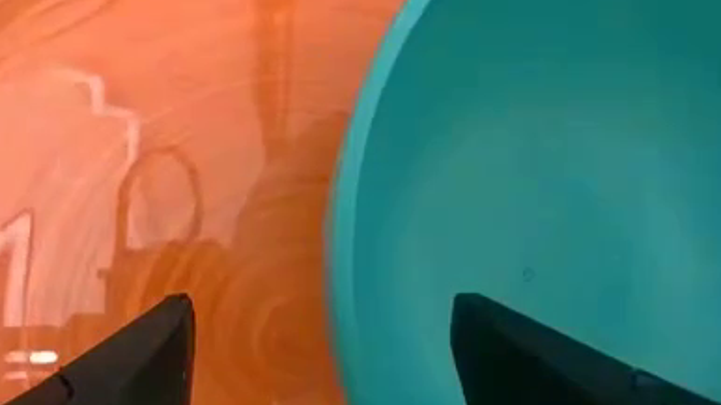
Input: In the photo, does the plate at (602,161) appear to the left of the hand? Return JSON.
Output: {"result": false}
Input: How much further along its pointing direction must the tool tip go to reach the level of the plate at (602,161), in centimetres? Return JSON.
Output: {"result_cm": 4.2}
